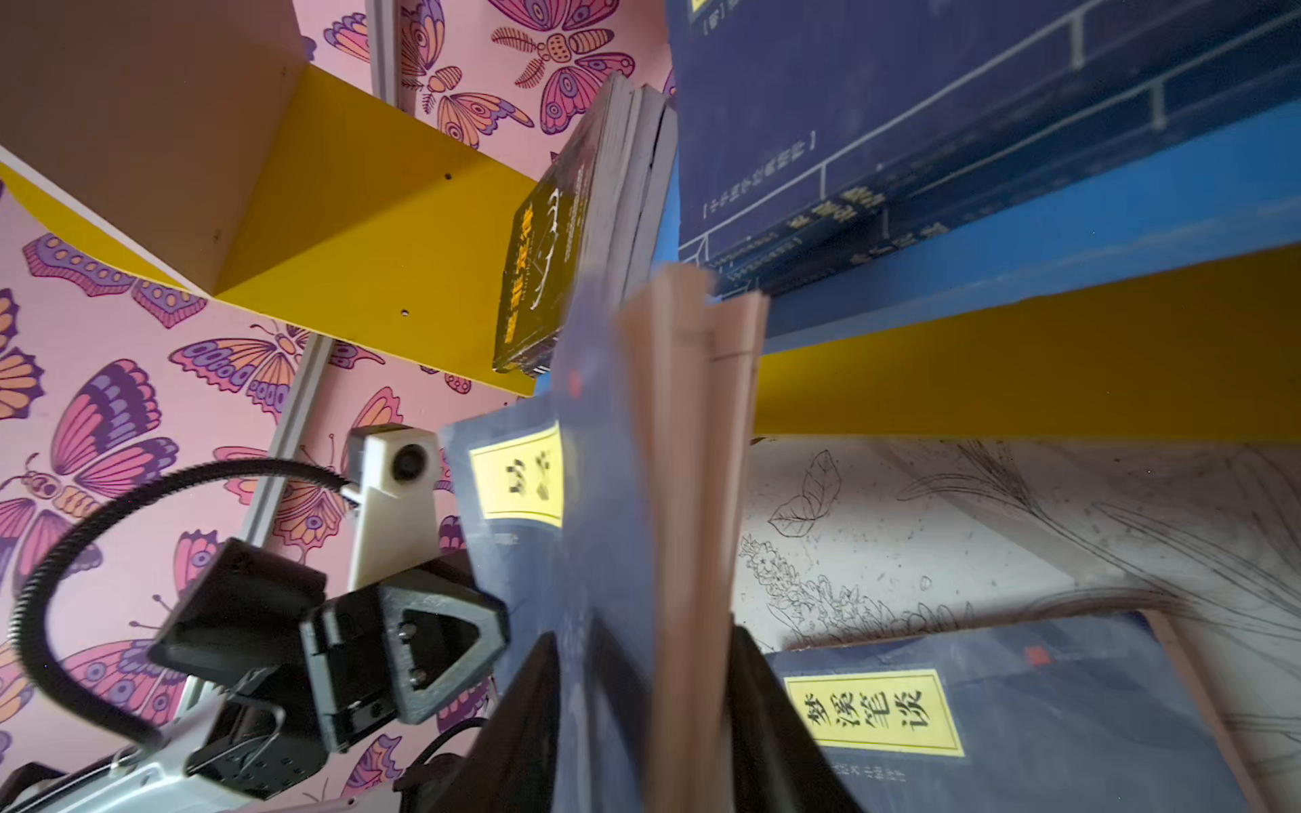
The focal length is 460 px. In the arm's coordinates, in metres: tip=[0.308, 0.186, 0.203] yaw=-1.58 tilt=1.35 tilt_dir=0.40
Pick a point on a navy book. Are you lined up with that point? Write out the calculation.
Navy book: at (1037, 715)
Going straight down, the gripper lands at: (633, 657)
Error right in the picture ≈ -0.008 m (as if seen from straight overhead; perspective puts the point's pixel right of the landing spot)
Error up in the picture ≈ -0.004 m
Picture right, in the arm's axes = (cos(yaw), sin(yaw)) = (cos(-1.58), sin(-1.58)) = (-0.009, -1.000)
Picture up, in the arm's axes = (-sin(yaw), cos(yaw)) = (1.000, -0.009)
Move = error right × picture right + error up × picture up = -0.008 × (-0.009, -1.000) + (-0.004) × (1.000, -0.009) = (-0.004, 0.008) m
Target = tip + move = (0.308, 0.186) + (-0.004, 0.008) = (0.304, 0.194) m
Distance to move = √((-0.004)² + 0.008²) = 0.009 m
Lined up (within 0.02 m)? 0.009 < 0.02, so yes
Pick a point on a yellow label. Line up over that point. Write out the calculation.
Yellow label: at (883, 709)
Going straight down, the gripper lands at: (633, 657)
Error right in the picture ≈ -0.073 m (as if seen from straight overhead; perspective puts the point's pixel right of the landing spot)
Error up in the picture ≈ 0.001 m
Picture right, in the arm's axes = (cos(yaw), sin(yaw)) = (cos(-1.58), sin(-1.58)) = (-0.009, -1.000)
Picture up, in the arm's axes = (-sin(yaw), cos(yaw)) = (1.000, -0.009)
Move = error right × picture right + error up × picture up = -0.073 × (-0.009, -1.000) + 0.001 × (1.000, -0.009) = (0.002, 0.073) m
Target = tip + move = (0.308, 0.186) + (0.002, 0.073) = (0.310, 0.259) m
Distance to move = √(0.002² + 0.073²) = 0.073 m
Lined up to begin with (within 0.02 m)? 0.073 ≥ 0.02, so no
